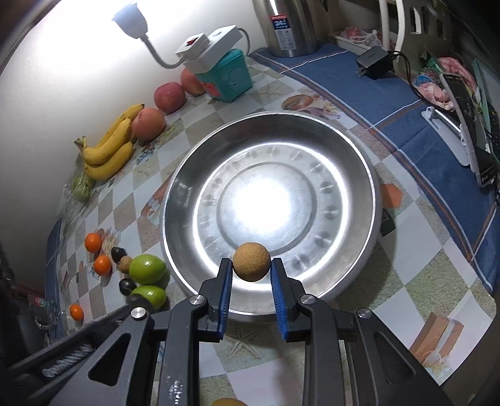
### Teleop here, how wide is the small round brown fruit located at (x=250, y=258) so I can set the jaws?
2.3 centimetres.

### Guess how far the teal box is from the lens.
26.4 centimetres.

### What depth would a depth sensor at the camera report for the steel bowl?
21.3 centimetres.

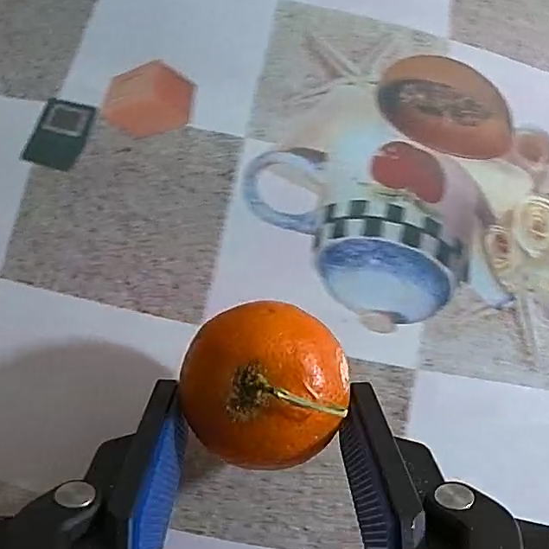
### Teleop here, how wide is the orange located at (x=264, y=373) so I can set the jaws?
3.3 centimetres.

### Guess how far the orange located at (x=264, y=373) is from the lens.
9.5 centimetres.

